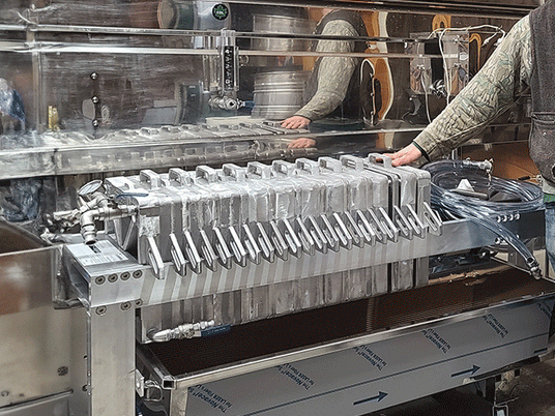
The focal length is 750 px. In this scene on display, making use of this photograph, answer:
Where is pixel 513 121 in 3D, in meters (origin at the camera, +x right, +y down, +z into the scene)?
(0.98, -0.36, 3.25)

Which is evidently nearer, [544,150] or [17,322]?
[17,322]

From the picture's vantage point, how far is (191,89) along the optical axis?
2.39 metres

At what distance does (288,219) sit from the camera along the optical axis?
6.51 feet

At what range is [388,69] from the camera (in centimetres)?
283

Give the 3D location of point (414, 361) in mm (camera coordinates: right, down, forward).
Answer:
(410, 464, 2321)

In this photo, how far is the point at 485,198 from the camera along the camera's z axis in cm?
252

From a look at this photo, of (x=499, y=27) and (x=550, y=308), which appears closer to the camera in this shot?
(x=550, y=308)

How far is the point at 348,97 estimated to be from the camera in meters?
2.74

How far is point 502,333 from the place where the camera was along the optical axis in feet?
8.30

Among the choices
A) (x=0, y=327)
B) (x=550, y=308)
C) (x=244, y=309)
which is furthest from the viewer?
(x=550, y=308)

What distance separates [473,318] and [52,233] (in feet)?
4.34

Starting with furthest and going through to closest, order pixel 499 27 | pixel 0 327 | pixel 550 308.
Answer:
pixel 499 27 → pixel 550 308 → pixel 0 327

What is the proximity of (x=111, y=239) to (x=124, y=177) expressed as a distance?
1.08 ft

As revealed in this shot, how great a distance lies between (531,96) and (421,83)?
0.62 metres

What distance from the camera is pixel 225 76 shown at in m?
2.41

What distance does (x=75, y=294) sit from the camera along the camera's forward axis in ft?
5.42

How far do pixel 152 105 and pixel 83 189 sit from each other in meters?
0.43

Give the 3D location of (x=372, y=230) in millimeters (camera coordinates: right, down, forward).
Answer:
(254, 60, 2075)

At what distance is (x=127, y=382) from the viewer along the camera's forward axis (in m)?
1.73

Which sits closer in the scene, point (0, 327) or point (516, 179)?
point (0, 327)

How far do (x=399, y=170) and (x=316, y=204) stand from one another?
339mm

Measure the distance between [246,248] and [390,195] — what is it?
52 cm
